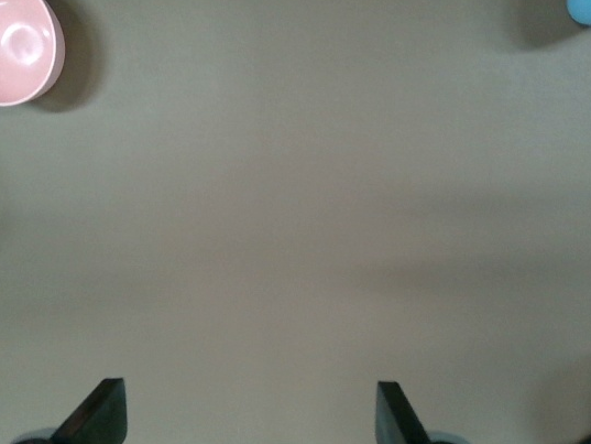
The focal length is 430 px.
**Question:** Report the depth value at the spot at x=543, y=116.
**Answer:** 486 millimeters

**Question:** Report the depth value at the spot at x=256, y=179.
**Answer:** 509 millimeters

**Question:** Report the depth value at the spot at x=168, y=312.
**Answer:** 552 millimeters

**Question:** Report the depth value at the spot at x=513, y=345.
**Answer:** 546 millimeters

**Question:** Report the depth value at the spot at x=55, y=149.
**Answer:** 511 millimeters

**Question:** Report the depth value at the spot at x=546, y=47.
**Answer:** 472 millimeters

